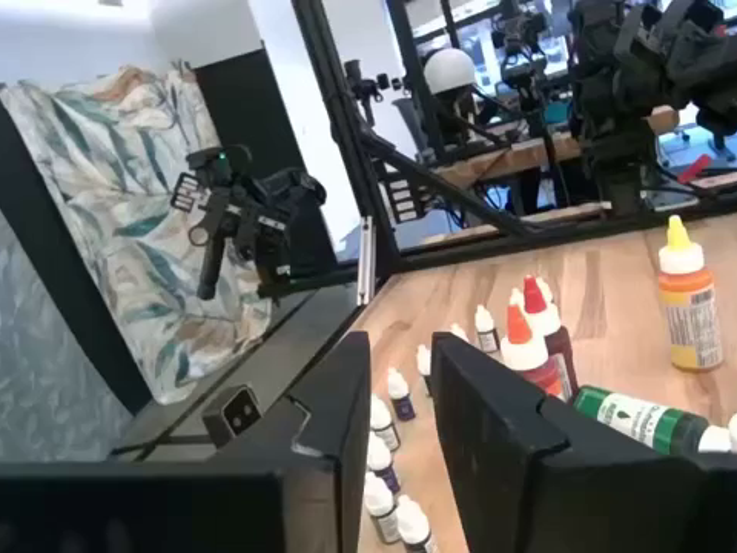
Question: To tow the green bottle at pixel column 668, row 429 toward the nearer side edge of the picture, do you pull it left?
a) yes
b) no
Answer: b

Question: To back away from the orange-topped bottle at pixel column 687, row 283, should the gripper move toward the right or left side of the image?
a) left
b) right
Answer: a

